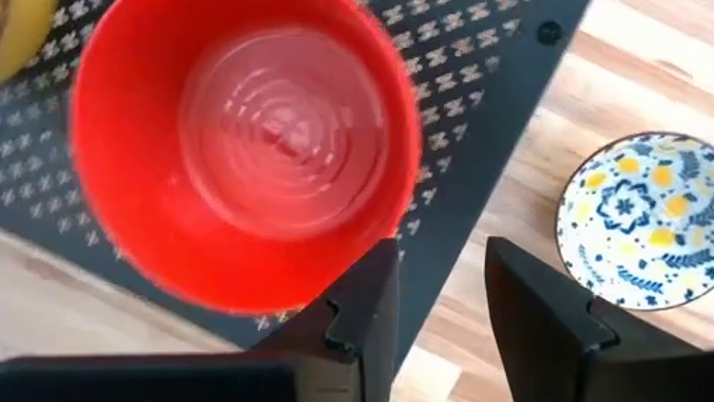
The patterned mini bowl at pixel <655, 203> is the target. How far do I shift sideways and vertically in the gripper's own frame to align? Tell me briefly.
You'd move 6.9 inches to the right and 3.1 inches down.
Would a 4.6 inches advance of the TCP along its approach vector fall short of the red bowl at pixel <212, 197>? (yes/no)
No
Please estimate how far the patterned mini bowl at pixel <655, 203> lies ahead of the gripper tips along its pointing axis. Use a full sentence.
Only counting the approach direction, the patterned mini bowl at pixel <655, 203> is forward of the fingertip plane by 8.3 inches.
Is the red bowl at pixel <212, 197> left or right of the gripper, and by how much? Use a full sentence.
The TCP must translate sideways to align with the red bowl at pixel <212, 197>, by 3.0 inches to the left.
